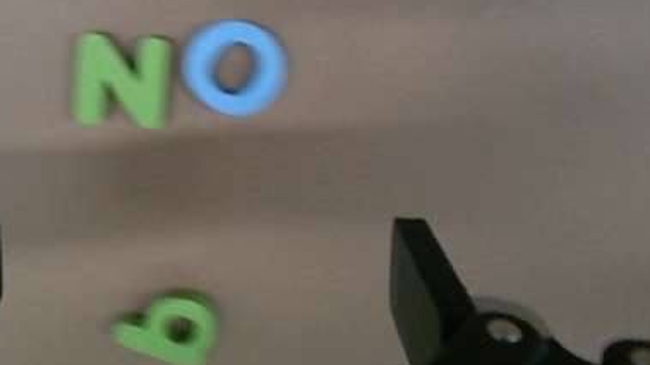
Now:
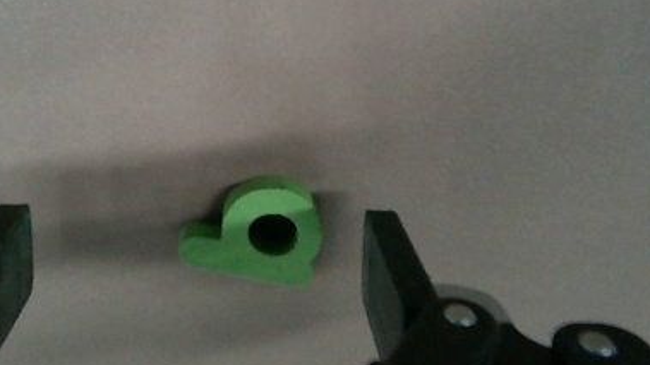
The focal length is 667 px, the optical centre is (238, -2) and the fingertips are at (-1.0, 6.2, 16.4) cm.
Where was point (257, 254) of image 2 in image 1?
[168, 342]
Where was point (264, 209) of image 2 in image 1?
[178, 313]
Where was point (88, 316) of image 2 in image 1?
out of view
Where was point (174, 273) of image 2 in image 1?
[103, 347]
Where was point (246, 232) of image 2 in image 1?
[162, 326]
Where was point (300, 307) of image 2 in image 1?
out of view
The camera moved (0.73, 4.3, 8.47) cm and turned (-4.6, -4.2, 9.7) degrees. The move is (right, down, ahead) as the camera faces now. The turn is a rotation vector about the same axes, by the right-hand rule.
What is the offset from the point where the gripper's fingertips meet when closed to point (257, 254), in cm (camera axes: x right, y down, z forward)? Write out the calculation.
Same point in image 1: (168, 342)
Lens distortion: small, but the point shifts too little to triangulate reliably
Depth ~ 15.7 cm
Right of the camera = (x - centre x) * depth / focal length = (257 - 238) * 15.7 / 667 = 0.4 cm
Down from the camera = (y - centre y) * depth / focal length = (254 - (-2)) * 15.7 / 667 = 6.0 cm
From the fingertips = (right, down, depth) - fingertips = (0.4, 6.0, 15.7) - (-1.0, 6.2, 16.4) = (1.4, -0.2, -0.7) cm
Would the fingertips close on that exact spot? yes
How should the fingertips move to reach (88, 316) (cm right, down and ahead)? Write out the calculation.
Same point in image 1: out of view, so can't triangulate
Depth ~ 16.8 cm
Right of the camera = (x - centre x) * depth / focal length = (88 - 238) * 16.8 / 667 = -3.8 cm
Down from the camera = (y - centre y) * depth / focal length = (316 - (-2)) * 16.8 / 667 = 8.0 cm
From the fingertips = (right, down, depth) - fingertips = (-3.8, 8.0, 16.8) - (-1.0, 6.2, 16.4) = (-2.8, 1.8, 0.4) cm
Would the fingertips close on that exact spot? no
